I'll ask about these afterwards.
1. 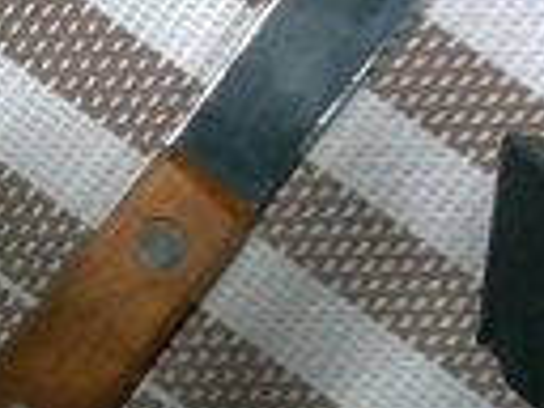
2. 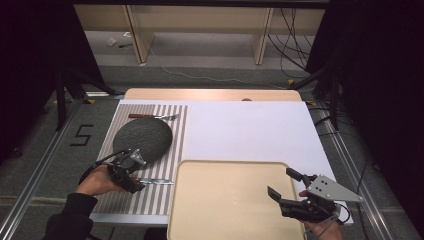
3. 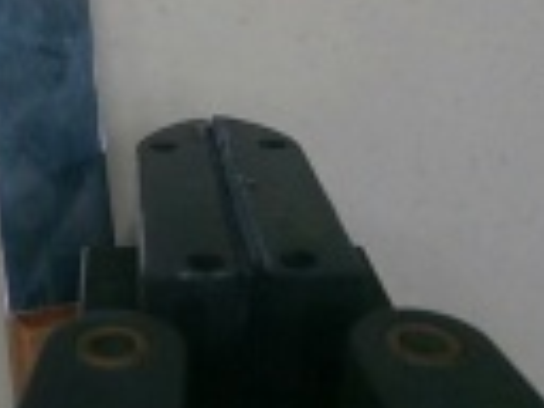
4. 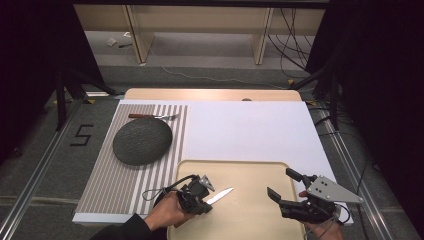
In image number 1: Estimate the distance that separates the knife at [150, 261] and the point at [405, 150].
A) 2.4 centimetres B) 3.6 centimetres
B)
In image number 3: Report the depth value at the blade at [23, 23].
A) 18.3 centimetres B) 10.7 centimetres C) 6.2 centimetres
B)
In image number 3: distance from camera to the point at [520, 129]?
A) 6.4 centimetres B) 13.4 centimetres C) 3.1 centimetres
B)
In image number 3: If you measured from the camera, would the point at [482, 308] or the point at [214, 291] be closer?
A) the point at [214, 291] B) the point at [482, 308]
A)
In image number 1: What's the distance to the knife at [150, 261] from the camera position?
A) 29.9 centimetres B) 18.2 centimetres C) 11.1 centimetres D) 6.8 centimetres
C)
